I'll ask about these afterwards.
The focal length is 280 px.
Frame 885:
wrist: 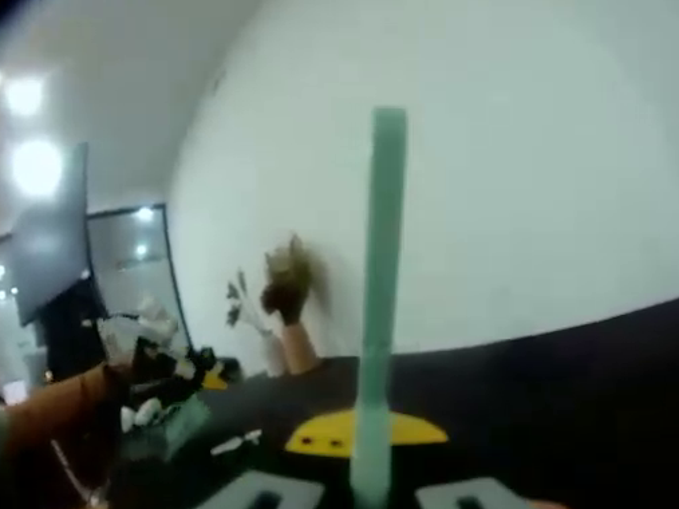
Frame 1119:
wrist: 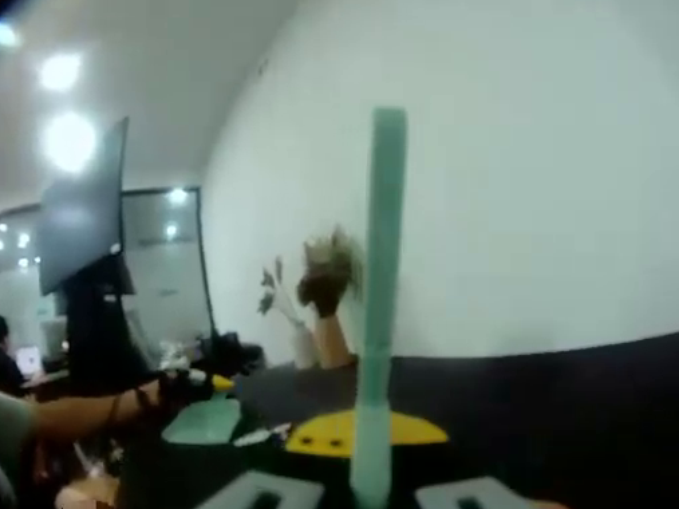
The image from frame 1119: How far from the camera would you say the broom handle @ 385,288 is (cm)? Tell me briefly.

Roughly 7.3 cm from the viewpoint.

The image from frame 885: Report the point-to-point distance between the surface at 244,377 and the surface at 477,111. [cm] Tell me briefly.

160.9 cm or so.

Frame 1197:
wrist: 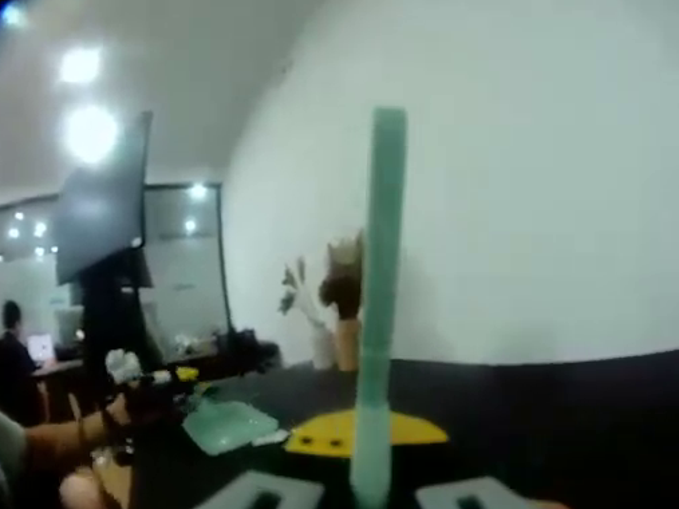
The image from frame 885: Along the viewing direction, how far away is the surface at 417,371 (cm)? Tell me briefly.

Its depth is about 47.1 cm.

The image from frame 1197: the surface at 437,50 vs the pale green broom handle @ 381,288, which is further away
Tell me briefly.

The surface at 437,50 is the more distant one.

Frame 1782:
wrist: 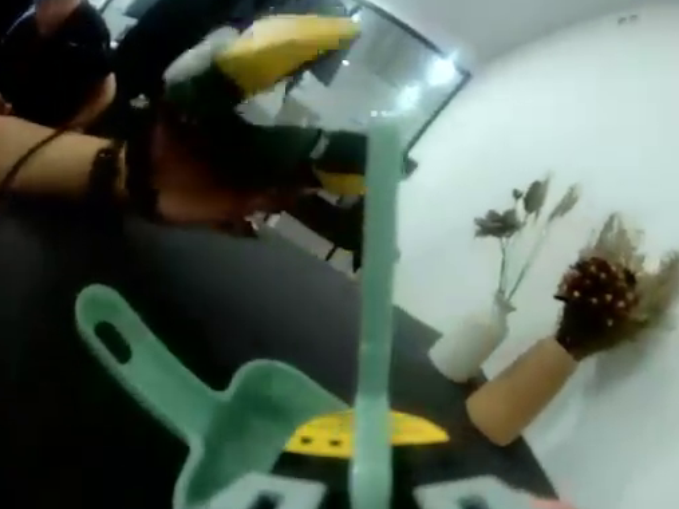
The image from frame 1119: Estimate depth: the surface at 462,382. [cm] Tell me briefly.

I'd estimate 40.6 cm.

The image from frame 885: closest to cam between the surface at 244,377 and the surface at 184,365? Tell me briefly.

The surface at 184,365, I think.

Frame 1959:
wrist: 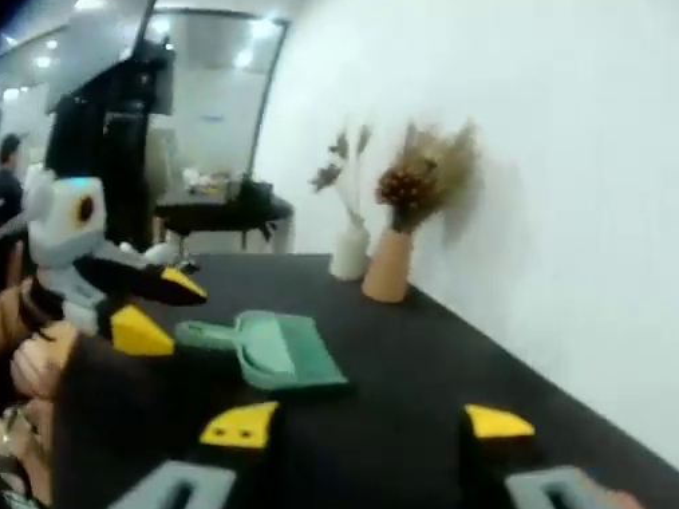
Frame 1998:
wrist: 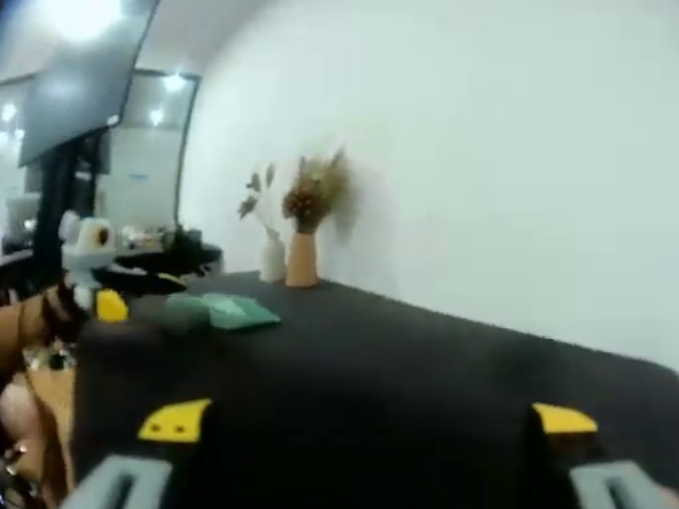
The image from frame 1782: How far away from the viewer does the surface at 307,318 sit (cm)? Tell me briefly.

27.9 cm or so.

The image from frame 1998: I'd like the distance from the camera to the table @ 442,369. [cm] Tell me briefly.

About 34.0 cm from the camera.

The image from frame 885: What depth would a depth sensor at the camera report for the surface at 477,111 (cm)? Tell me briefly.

About 43.8 cm from the camera.

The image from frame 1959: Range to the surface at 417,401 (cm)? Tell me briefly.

Approximately 29.6 cm.

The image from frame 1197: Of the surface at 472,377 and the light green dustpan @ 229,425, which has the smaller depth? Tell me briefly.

Pretty sure it's the light green dustpan @ 229,425.

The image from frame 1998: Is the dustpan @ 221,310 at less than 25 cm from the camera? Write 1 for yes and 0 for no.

0

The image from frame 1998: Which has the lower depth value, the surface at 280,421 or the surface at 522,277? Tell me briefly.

The surface at 280,421, by the look of it.

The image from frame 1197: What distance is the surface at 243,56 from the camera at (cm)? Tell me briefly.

The surface at 243,56 sits about 142.3 cm away.

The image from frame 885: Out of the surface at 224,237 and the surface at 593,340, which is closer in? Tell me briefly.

The surface at 593,340 is nearer the lens.

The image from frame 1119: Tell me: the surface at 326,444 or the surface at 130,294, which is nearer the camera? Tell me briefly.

It looks like the surface at 326,444 is nearer.

